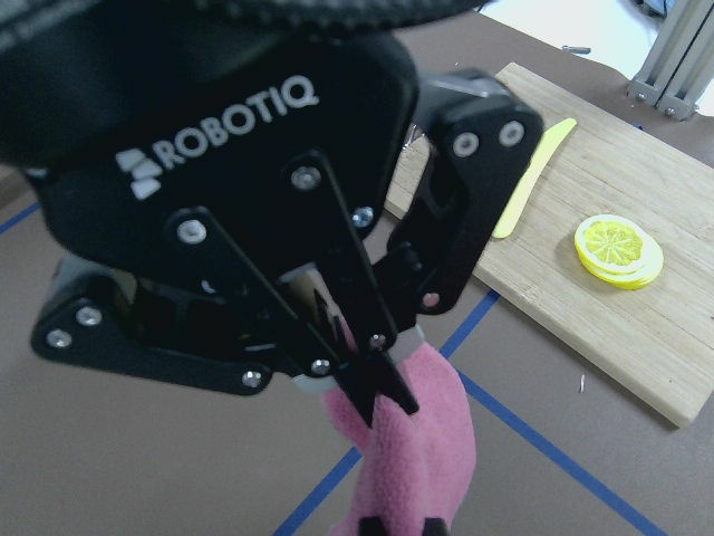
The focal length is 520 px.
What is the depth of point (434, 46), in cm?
61.9
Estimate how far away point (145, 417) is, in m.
0.399
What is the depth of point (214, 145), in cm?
8.8
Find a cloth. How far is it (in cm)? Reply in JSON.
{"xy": [417, 436], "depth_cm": 16.1}
